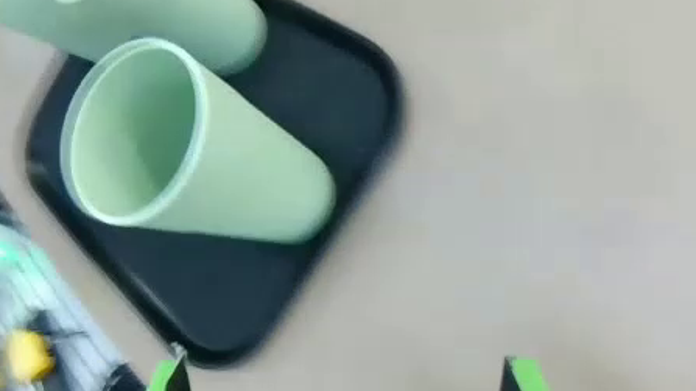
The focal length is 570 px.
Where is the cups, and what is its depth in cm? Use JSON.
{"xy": [193, 158], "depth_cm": 23.0}
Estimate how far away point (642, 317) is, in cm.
29.2
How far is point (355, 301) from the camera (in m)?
0.364
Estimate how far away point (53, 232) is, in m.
0.488
